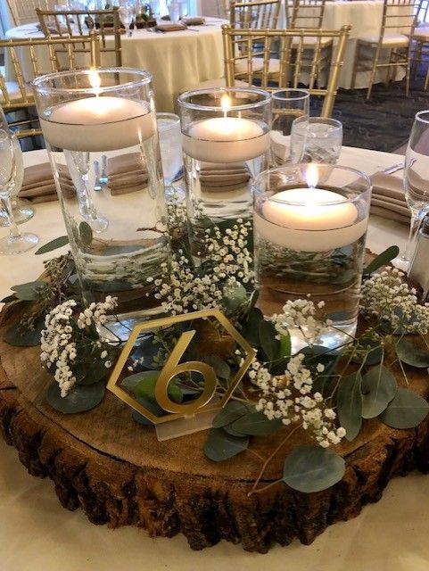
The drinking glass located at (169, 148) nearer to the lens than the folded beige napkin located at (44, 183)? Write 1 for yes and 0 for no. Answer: 1
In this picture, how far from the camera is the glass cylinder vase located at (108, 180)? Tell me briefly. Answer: Roughly 750 mm.
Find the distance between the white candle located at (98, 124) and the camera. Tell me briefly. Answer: 707 mm.
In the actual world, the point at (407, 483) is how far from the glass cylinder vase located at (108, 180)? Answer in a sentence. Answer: It comes to 398 mm.
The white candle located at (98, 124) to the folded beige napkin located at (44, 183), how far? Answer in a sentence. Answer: I get 414 mm.
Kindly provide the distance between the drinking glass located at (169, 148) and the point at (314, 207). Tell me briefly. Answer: About 307 mm apart.
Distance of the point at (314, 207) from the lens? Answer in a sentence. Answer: It's about 700 mm away.
